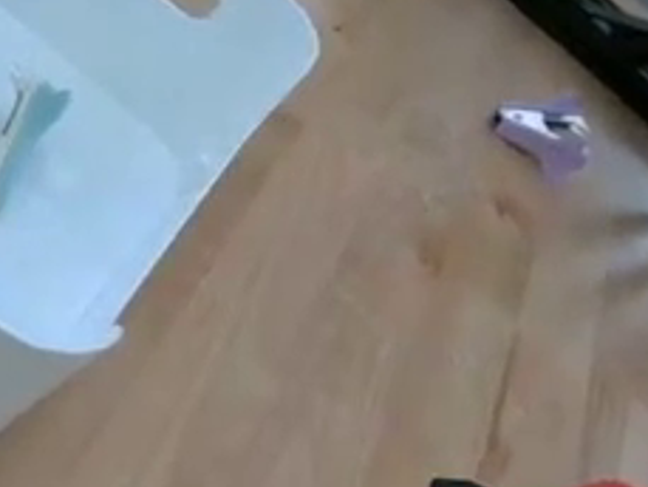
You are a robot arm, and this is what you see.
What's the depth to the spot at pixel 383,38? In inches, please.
21.6 in from the camera.

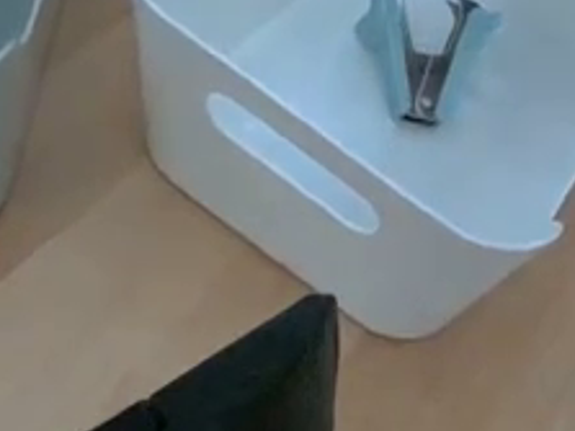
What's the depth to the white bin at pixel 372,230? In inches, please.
8.9 in from the camera.

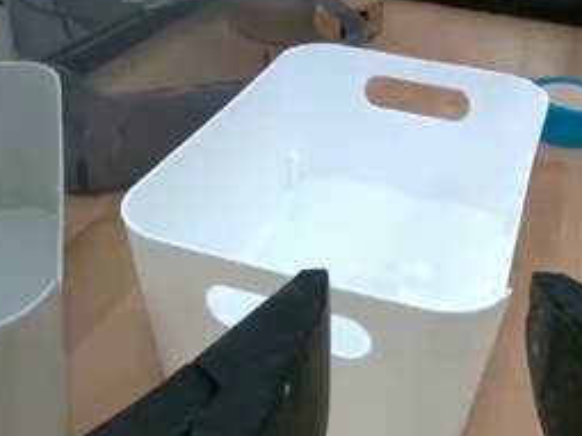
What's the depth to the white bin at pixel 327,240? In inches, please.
15.1 in from the camera.

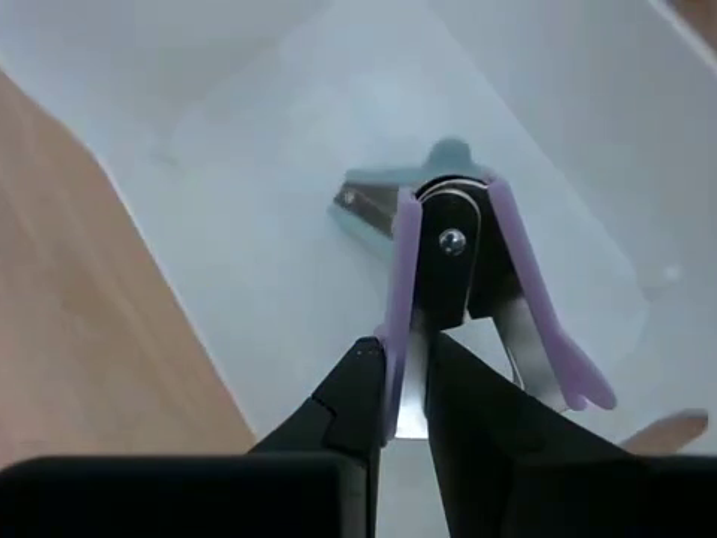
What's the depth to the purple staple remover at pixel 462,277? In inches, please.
3.8 in from the camera.

